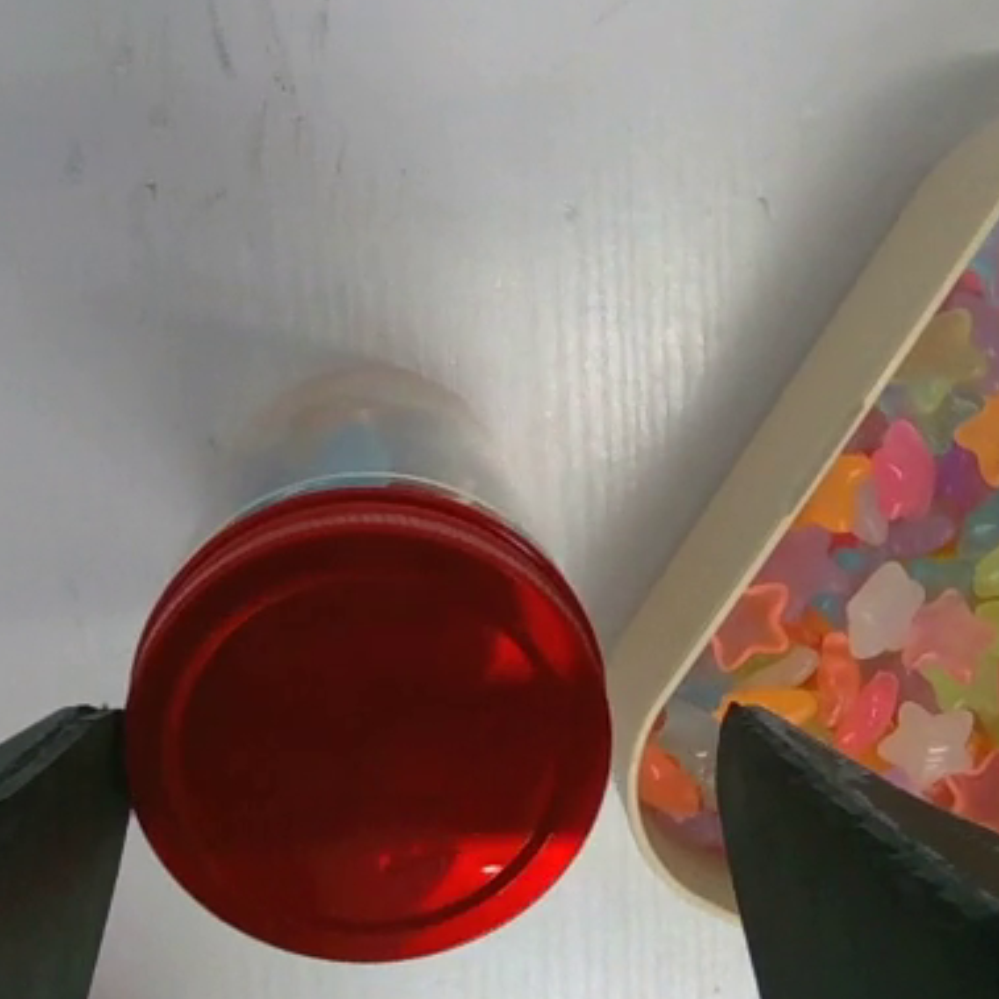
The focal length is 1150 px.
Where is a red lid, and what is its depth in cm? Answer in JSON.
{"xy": [365, 684], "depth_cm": 13.7}
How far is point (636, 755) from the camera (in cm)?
23.6
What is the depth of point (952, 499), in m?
0.239
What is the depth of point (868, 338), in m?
0.224
